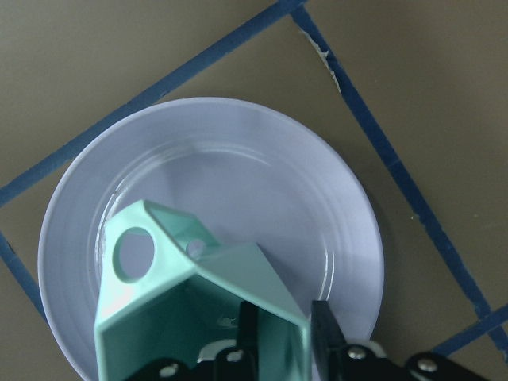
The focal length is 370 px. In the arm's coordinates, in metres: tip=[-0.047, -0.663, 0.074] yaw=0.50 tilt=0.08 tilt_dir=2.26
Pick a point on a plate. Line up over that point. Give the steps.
Plate: at (230, 162)
Going straight down, the gripper lands at: (284, 323)
Error right in the picture ≈ -0.028 m
Error up in the picture ≈ 0.074 m
Picture right, in the arm's axes = (cos(yaw), sin(yaw)) = (cos(0.50), sin(0.50)) = (0.878, 0.479)
Picture up, in the arm's axes = (-sin(yaw), cos(yaw)) = (-0.479, 0.878)
Move = error right × picture right + error up × picture up = -0.028 × (0.878, 0.479) + 0.074 × (-0.479, 0.878) = (-0.060, 0.052) m
New position = tip + move = (-0.047, -0.663) + (-0.060, 0.052) = (-0.107, -0.611) m
Distance to move = √((-0.060)² + 0.052²) = 0.079 m
Lined up before moving (within 0.02 m)? 0.079 ≥ 0.02, so no
